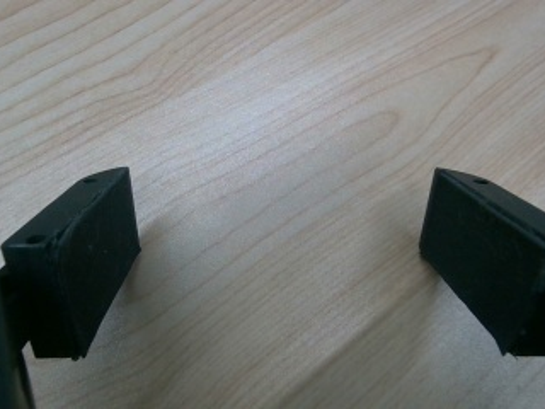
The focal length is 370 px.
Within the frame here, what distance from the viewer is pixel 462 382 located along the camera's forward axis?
9.0 centimetres

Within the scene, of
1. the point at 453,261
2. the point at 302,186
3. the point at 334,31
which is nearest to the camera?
the point at 453,261

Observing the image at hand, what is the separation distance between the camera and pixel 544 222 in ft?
0.218

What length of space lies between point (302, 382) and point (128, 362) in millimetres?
42

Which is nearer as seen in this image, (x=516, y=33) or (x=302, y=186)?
(x=302, y=186)

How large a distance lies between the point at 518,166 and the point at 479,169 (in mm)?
13

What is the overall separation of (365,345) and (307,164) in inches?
2.07

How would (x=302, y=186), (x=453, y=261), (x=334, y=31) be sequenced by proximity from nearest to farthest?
1. (x=453, y=261)
2. (x=302, y=186)
3. (x=334, y=31)

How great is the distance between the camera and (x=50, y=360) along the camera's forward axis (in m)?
0.087

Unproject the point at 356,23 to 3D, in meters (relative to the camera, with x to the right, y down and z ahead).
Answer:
(0.031, -0.067, 0.137)

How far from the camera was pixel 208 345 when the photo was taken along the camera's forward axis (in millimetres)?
90

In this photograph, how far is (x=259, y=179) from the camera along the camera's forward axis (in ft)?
0.359

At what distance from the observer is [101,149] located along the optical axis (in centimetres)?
11.1

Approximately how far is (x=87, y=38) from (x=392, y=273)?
12.9 cm

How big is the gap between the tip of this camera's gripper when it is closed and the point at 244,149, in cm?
1.6

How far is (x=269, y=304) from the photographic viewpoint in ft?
0.312

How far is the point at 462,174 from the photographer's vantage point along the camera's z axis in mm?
87

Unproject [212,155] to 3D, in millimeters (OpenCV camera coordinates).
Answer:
(-19, -15, 112)

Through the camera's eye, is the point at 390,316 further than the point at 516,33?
No

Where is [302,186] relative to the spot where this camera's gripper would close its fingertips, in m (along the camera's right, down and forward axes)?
(0.008, -0.001, 0.001)

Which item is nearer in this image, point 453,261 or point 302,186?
point 453,261

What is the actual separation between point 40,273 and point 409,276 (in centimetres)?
8.5

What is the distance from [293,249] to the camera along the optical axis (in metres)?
0.101

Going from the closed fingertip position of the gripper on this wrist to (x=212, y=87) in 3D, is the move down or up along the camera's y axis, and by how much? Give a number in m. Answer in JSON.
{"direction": "up", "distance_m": 0.034}

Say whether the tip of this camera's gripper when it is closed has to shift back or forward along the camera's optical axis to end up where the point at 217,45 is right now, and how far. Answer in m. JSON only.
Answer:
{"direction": "forward", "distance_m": 0.022}

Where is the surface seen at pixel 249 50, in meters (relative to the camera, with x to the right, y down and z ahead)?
(-0.008, -0.054, 0.130)

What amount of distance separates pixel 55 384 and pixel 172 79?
0.095m
